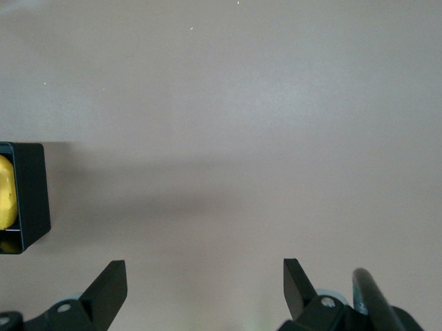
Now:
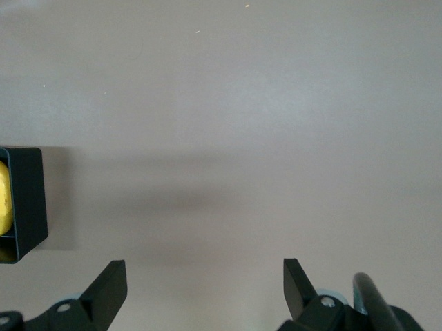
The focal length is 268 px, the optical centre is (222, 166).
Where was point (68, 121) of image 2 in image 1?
[69, 118]
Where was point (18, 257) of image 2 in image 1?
[23, 249]
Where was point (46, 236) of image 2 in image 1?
[49, 230]
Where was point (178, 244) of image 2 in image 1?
[177, 235]
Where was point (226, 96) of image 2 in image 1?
[221, 90]
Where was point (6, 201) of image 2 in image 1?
[10, 194]
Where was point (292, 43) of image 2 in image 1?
[283, 38]
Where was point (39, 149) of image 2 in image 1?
[41, 144]
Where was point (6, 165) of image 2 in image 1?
[10, 160]
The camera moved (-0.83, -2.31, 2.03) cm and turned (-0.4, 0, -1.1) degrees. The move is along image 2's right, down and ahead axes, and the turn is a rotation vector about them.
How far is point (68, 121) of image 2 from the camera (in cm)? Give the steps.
Match in image 1: (69, 118)
Lens distortion: small
With the camera's turn undone = (69, 118) rotated by (0.4, 0, 1.1) degrees = (70, 113)
Shift in y = 113 - 121 = -8 px, too small to triangulate
Depth ≈ 59.9 cm
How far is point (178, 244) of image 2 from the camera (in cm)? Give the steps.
Match in image 1: (177, 235)
Lens distortion: small
With the camera's turn undone = (177, 235) rotated by (0.4, 0, 1.1) degrees = (176, 232)
Shift in y = 232 - 244 = -12 px
Pixels from centre = 232 - 166 = 66 px
Depth = (focal length · move down - pixels from centre · move ahead) / shift = (268 · (-2.31) - 66 · 2.03) / (-12) = (-619.08 - 133.98) / (-12) = -753.06 / (-12) = 62.8 cm
